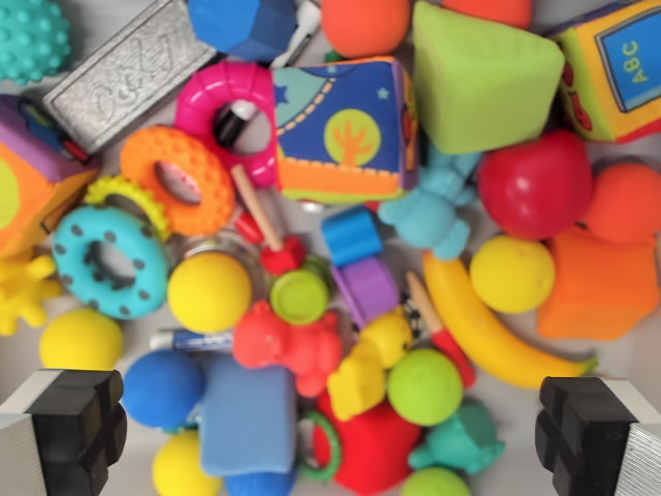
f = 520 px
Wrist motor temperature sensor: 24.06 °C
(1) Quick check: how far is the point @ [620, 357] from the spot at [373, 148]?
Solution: 31.7 centimeters.
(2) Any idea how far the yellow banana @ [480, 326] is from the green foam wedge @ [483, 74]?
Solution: 20.2 centimeters.
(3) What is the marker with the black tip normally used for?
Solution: Writing or drawing
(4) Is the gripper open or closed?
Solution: Open
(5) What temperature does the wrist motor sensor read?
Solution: The wrist motor sensor reads 24.06 °C.
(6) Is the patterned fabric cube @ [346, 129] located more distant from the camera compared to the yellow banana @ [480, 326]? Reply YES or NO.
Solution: NO.
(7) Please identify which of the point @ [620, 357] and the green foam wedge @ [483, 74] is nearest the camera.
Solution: The green foam wedge.
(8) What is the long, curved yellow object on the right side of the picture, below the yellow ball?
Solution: A toy banana
